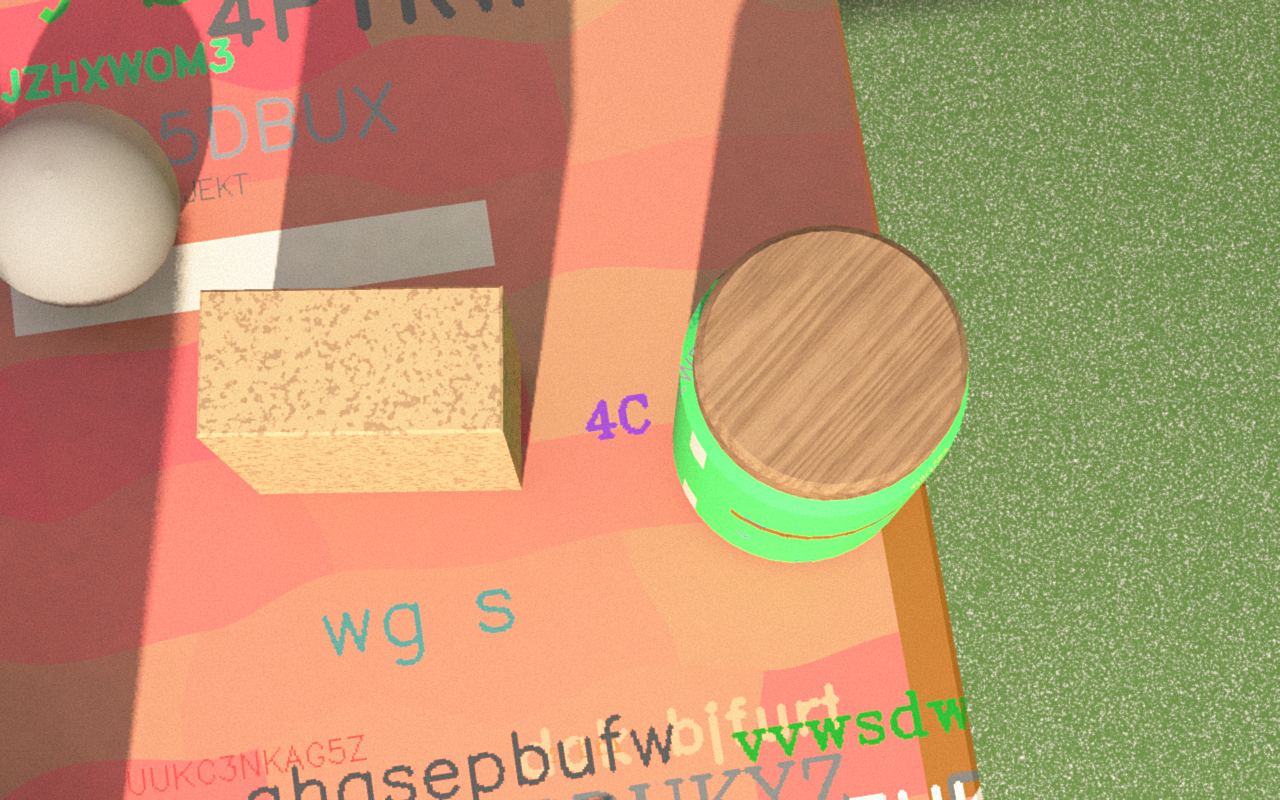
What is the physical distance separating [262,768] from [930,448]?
8.59 inches

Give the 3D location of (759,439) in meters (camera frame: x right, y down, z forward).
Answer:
(0.027, 0.009, 0.501)

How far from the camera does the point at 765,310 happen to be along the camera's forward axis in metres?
0.51

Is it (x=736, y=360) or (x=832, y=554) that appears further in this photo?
(x=832, y=554)

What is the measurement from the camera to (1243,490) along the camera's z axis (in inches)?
54.84

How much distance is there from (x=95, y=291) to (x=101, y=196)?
28 mm

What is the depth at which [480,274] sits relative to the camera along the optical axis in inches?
24.78

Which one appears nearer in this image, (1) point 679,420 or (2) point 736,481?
(2) point 736,481

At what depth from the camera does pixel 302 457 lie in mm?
557

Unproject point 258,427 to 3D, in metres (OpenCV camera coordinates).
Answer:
(-0.092, 0.007, 0.525)

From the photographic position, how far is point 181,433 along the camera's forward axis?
620 millimetres

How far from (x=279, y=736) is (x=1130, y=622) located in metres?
0.88

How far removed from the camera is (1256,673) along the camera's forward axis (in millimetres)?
1371

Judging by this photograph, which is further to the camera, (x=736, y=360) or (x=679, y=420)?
(x=679, y=420)

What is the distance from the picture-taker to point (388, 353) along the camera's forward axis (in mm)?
529

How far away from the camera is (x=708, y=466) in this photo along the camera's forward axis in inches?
20.86

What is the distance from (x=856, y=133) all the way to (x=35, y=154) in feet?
0.76
